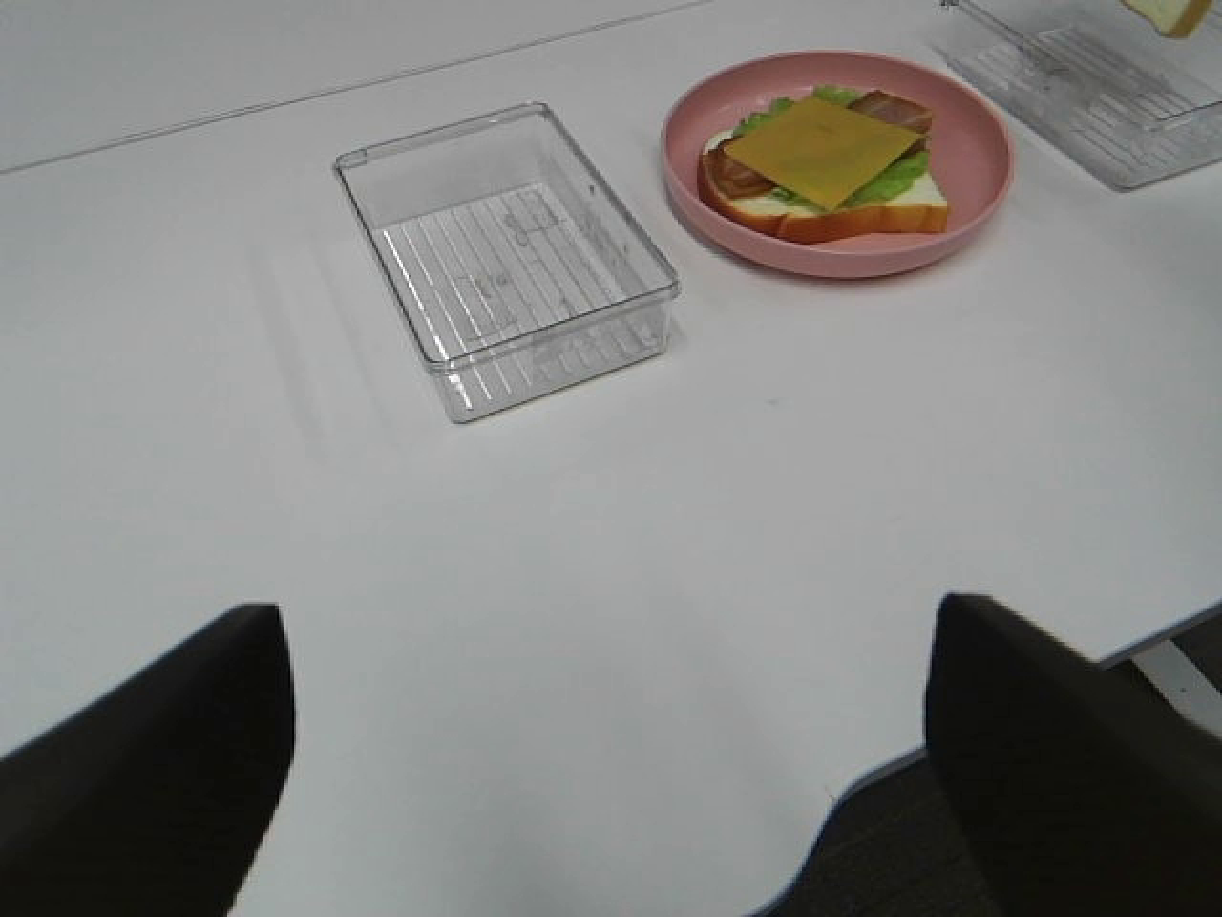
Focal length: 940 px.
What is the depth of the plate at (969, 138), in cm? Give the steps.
True span ≈ 20.3 cm
Edges: (663, 164), (1012, 164)
Span in pixels = 1012 - 663 = 349 px
Depth = focal length * true span / span in pixels = 940 * 20.3 / 349 = 54.7 cm
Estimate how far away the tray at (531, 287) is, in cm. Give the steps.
True span ≈ 13.7 cm
Edges: (397, 301), (618, 200)
Span in pixels = sqrt((618 - 397)^2 + (301 - 200)^2) = 243 px
Depth = focal length * true span / span in pixels = 940 * 13.7 / 243 = 53.0 cm
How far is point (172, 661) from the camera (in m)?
0.10
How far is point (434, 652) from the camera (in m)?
0.39
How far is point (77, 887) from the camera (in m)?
0.07
